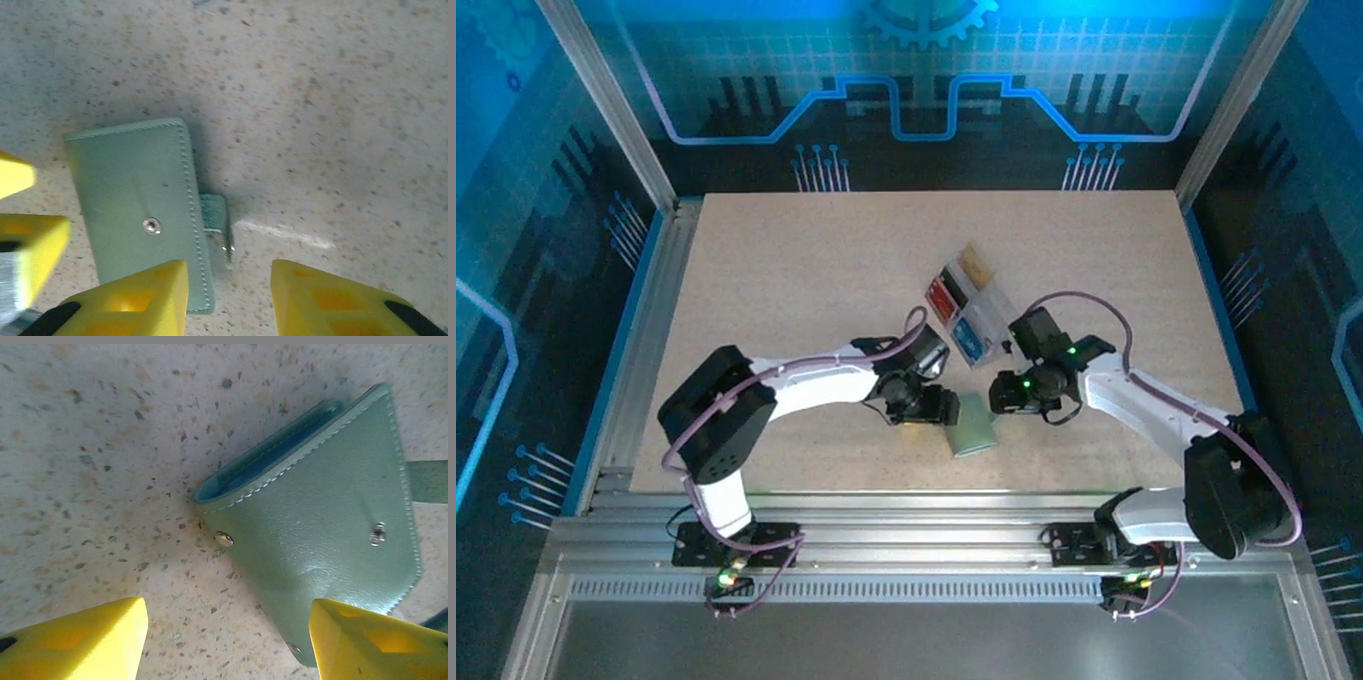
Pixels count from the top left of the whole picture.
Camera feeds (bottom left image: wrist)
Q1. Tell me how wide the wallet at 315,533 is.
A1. 8 cm, roughly.

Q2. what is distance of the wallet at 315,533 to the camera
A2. Depth: 10 cm.

